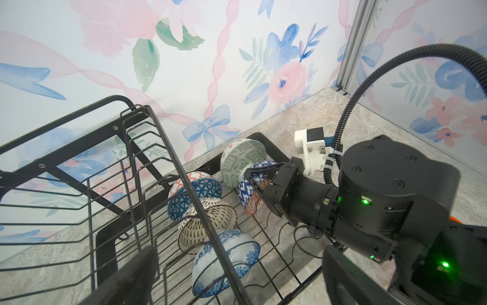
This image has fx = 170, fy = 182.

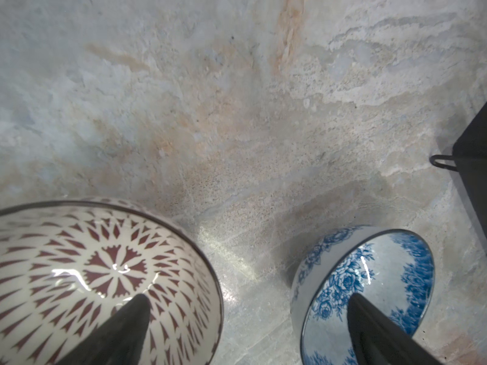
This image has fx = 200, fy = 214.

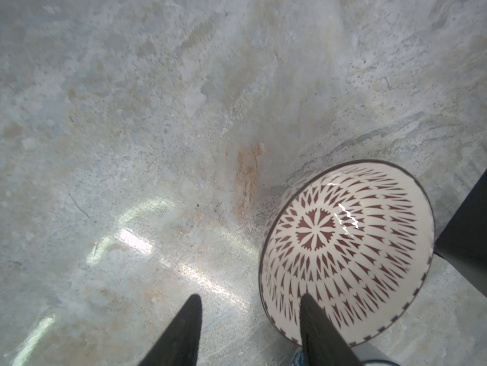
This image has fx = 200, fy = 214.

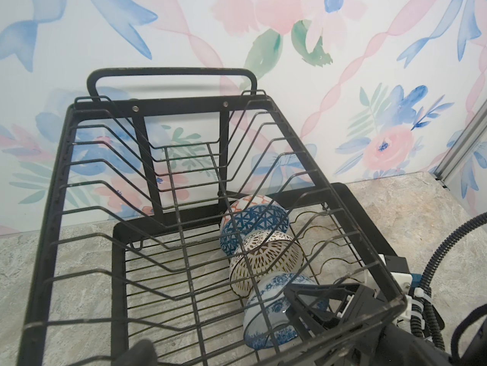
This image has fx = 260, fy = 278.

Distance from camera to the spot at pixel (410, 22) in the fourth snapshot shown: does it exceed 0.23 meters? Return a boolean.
True
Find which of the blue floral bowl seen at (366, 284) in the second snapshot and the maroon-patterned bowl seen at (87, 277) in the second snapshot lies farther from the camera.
Probably the blue floral bowl.
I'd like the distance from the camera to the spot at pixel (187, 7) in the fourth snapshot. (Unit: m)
Depth: 0.339 meters.
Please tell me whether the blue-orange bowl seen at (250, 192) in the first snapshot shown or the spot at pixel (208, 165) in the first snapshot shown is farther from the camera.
Looks like the spot at pixel (208, 165) in the first snapshot shown.
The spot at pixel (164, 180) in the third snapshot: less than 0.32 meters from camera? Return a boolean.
True
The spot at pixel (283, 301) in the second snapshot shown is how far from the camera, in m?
Depth: 0.183 meters.
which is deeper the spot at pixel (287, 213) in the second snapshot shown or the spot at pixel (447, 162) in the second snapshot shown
It would be the spot at pixel (447, 162) in the second snapshot shown.
